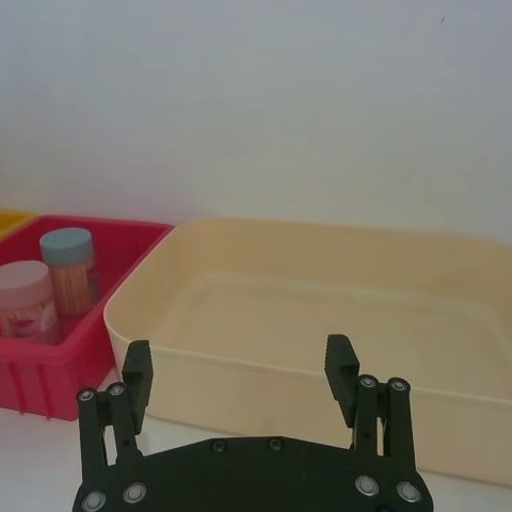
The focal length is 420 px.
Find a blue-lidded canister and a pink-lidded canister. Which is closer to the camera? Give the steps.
Blue-lidded canister: at (67, 253), depth ≈ 40.3 cm
Pink-lidded canister: at (20, 288), depth ≈ 33.4 cm
Comparison: 33.4 < 40.3
Closer: pink-lidded canister
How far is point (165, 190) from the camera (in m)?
0.497
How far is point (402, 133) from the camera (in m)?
0.418
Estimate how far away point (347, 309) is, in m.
0.452
